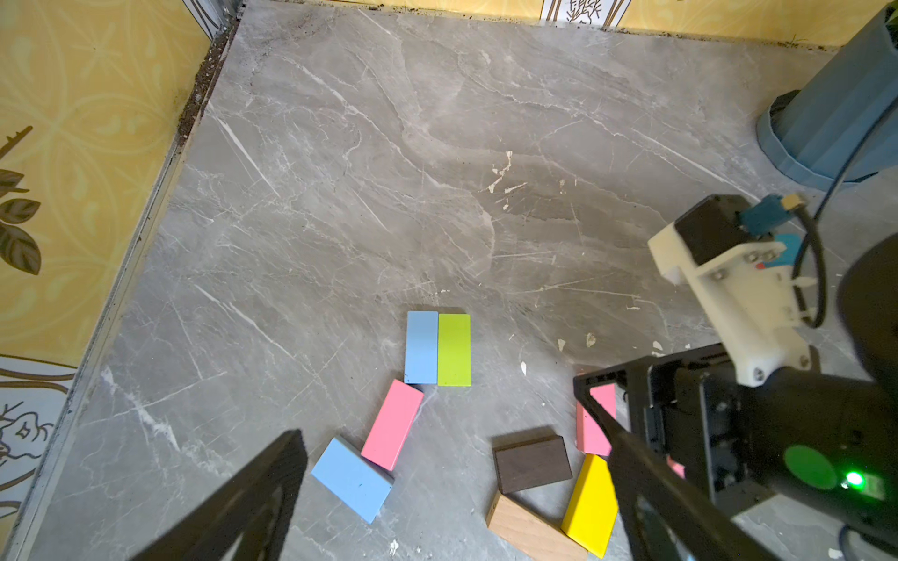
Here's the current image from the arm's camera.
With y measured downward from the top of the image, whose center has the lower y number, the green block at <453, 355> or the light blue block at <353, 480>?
the green block
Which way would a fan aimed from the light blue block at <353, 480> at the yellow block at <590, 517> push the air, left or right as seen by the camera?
right
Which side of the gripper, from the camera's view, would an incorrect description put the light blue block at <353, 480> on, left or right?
right
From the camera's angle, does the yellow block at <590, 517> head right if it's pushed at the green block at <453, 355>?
no
